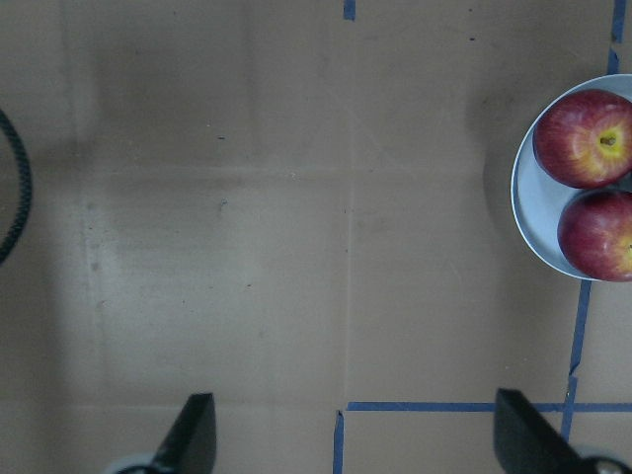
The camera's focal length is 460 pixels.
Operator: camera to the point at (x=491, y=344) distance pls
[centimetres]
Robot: Its depth is about 45.2 cm.
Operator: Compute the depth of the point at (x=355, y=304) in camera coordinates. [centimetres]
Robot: 44.6 cm.
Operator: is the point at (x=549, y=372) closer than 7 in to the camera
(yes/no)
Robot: No
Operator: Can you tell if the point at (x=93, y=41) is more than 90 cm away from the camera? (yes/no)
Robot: No
